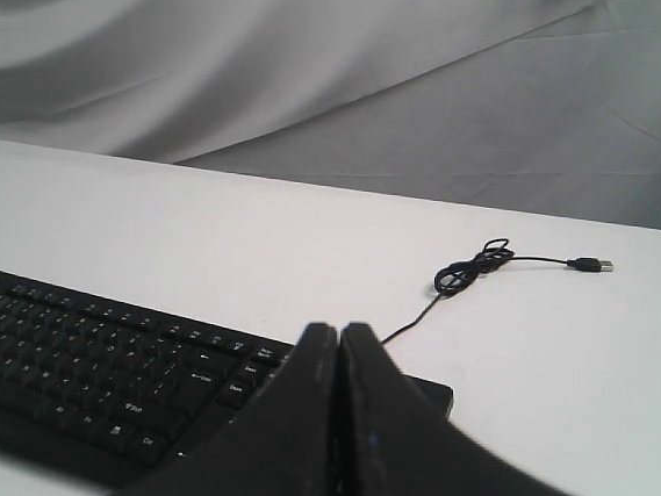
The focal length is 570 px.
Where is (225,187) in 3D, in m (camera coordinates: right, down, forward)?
(-0.133, -0.077, 0.727)

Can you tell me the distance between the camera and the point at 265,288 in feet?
1.717

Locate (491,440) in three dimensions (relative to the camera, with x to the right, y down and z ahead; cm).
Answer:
(10.1, 12.1, 36.5)

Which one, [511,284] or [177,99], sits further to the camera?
[177,99]

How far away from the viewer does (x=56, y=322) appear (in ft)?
1.517

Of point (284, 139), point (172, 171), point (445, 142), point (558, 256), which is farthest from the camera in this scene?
point (284, 139)

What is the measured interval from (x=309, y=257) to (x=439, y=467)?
0.505 m

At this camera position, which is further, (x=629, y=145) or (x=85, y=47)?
(x=85, y=47)

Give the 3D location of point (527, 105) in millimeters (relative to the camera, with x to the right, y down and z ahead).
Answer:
(293, -212, 849)

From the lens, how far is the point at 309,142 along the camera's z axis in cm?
99.6

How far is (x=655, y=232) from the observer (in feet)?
1.901

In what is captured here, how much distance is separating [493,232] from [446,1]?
0.394 metres

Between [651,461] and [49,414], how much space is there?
37.5cm

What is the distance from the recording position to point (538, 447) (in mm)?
359

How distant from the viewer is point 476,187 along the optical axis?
3.115 ft

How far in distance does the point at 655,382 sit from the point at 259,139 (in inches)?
30.12

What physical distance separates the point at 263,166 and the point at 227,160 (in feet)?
0.233

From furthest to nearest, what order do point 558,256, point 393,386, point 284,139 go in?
point 284,139 > point 558,256 > point 393,386

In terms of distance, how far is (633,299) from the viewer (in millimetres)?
486

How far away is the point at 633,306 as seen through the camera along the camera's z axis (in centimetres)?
47.8

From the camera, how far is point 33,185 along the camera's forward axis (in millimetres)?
757

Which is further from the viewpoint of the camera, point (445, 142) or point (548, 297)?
point (445, 142)

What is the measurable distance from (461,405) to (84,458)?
242mm
